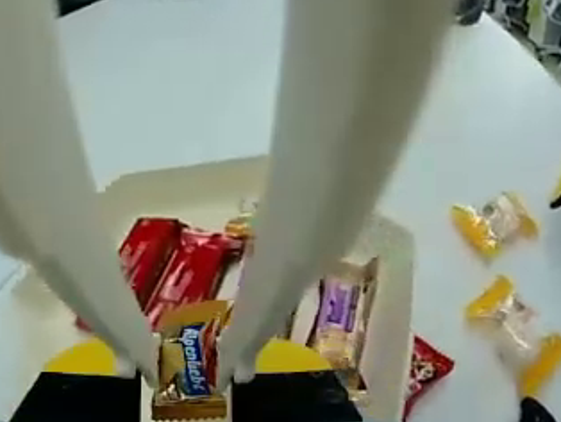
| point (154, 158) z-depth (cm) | 30.7 |
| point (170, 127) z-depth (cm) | 34.6 |
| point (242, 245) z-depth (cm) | 21.6 |
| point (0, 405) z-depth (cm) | 13.8 |
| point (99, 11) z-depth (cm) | 82.8 |
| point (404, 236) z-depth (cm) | 20.4 |
